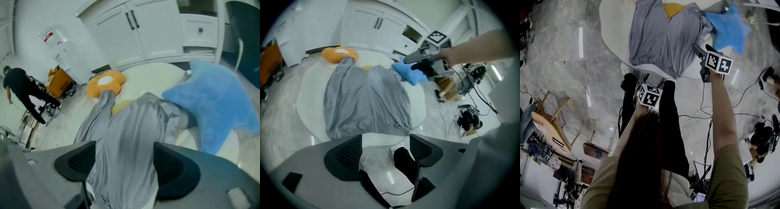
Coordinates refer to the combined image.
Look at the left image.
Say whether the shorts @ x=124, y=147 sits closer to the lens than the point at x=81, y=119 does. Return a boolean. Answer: True
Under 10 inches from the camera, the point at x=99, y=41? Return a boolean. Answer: False
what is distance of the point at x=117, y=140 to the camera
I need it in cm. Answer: 23.4 centimetres
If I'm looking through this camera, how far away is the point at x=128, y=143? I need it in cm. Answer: 21.7 centimetres
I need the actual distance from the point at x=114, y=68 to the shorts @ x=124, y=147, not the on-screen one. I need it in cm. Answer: 70.1 centimetres
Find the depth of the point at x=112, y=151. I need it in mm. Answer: 224 millimetres
